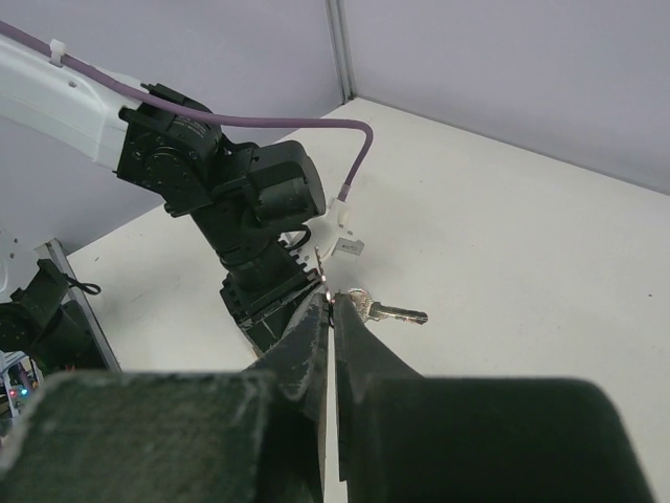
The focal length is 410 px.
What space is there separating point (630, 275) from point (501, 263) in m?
0.145

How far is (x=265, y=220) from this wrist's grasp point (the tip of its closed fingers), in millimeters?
217

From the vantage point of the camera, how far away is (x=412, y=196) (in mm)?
662

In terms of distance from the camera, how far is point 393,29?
0.818 m

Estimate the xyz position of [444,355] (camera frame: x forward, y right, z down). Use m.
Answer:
(0.450, 0.119, 0.112)

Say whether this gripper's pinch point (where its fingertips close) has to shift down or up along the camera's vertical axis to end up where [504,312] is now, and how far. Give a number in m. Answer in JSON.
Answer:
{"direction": "down", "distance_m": 0.051}

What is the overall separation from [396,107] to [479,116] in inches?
8.64

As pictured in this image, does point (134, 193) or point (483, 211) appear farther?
point (134, 193)

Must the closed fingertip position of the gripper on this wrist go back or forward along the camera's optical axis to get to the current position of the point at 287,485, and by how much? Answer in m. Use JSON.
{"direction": "back", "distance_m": 0.101}

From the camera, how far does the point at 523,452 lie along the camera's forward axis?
0.101ft

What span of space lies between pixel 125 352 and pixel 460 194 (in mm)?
537

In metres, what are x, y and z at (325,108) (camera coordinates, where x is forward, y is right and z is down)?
(1.029, -0.029, -0.369)

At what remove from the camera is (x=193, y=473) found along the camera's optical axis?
3.0cm

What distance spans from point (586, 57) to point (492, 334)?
43.2 centimetres

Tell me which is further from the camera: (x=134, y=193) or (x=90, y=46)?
(x=134, y=193)

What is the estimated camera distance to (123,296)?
610 millimetres

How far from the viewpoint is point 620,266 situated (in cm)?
49.5

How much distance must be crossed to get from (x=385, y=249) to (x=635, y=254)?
315 millimetres

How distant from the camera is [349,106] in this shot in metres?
0.950

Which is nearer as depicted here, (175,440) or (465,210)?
(175,440)

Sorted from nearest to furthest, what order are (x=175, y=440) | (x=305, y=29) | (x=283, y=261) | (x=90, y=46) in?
(x=175, y=440), (x=283, y=261), (x=90, y=46), (x=305, y=29)

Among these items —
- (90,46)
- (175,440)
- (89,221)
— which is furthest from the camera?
(89,221)

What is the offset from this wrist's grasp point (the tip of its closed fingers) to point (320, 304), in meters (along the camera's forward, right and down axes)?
(-0.019, -0.004, -0.002)

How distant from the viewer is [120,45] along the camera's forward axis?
26.99 inches

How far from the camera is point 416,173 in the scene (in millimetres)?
707

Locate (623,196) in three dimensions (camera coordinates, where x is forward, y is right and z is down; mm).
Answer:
(582, 414, -84)

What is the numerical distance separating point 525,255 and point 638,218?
0.555 ft
